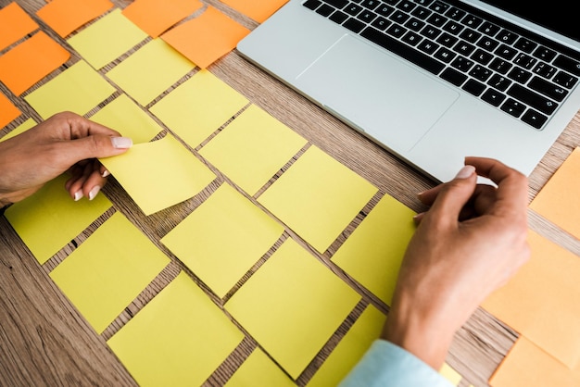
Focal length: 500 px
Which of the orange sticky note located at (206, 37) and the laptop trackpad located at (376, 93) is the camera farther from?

orange sticky note

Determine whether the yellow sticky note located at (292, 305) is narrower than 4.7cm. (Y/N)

N

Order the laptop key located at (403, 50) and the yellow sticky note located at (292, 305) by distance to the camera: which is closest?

yellow sticky note

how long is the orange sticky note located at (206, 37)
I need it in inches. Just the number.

3.1

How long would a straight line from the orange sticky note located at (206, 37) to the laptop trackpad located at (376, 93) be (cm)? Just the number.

17.6

